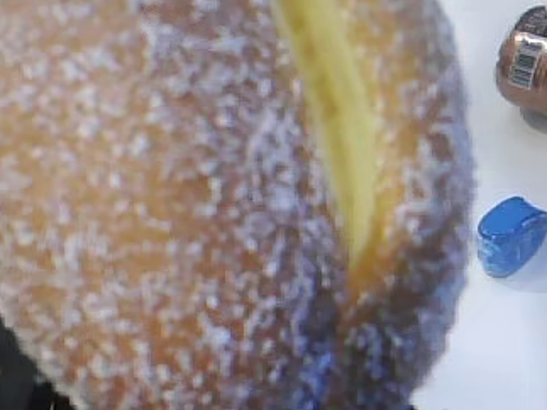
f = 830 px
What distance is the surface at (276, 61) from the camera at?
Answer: ~83 mm.
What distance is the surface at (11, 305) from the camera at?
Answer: ~86 mm.
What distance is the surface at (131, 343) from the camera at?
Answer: ~81 mm.
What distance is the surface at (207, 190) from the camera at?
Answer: ~80 mm.
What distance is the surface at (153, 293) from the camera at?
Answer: ~80 mm.
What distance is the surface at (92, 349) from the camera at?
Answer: ~82 mm.
